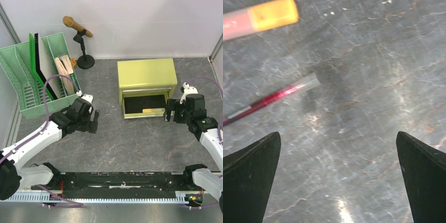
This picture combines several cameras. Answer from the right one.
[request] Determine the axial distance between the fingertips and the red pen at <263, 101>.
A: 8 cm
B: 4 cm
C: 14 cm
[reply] A
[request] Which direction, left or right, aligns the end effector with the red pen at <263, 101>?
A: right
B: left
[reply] B
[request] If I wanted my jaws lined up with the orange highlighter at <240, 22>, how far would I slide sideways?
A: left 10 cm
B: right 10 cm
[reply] A
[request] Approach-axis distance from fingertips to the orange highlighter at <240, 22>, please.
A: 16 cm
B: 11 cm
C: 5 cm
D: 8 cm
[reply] B
